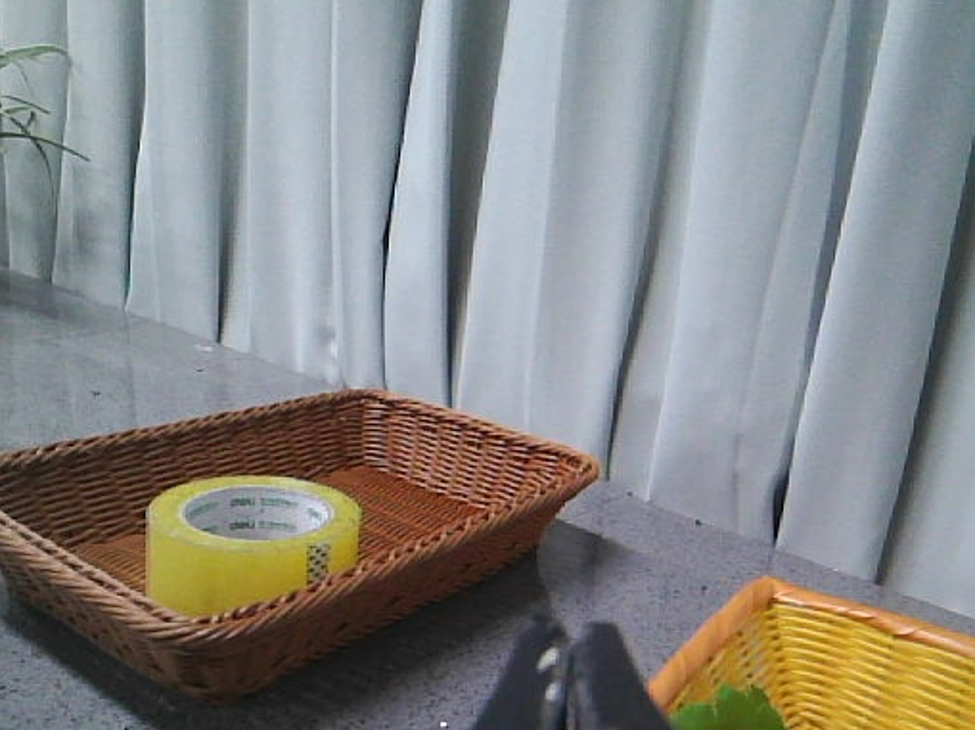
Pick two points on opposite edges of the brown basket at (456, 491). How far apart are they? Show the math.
Physical span: about 31.6 cm
Edges: (17, 594), (578, 490)
Span in pixels = sqrt((578 - 17)^2 + (594 - 490)^2) = 571 px
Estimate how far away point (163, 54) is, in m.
1.001
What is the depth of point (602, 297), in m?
0.774
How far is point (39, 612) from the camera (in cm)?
50.4
